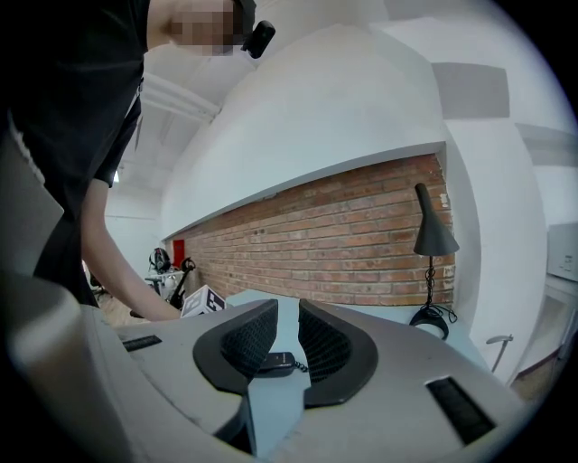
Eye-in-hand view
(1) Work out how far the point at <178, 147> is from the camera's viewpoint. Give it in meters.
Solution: 1.910 meters
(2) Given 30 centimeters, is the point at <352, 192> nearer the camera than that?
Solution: no
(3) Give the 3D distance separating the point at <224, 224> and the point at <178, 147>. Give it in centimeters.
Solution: 222.4 centimeters
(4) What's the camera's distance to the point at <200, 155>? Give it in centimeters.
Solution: 139.9 centimeters
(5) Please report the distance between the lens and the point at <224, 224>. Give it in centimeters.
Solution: 122.0 centimeters
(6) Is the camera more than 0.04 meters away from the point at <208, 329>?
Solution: yes
